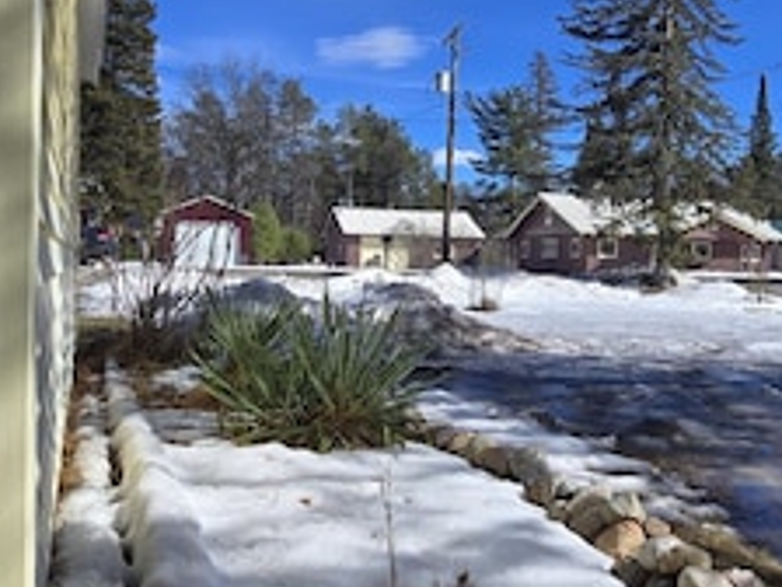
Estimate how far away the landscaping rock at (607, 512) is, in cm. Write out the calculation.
Endpoints: (566, 526), (636, 497)
Physical span ≈ 26.1 cm
Span in pixels = sqrt((636 - 566)^2 + (526 - 497)^2) = 76 px
Focal length ≈ 1000 px
Depth = focal length * physical span / span in pixels = 1000 * 26.1 / 76 = 343.4 cm
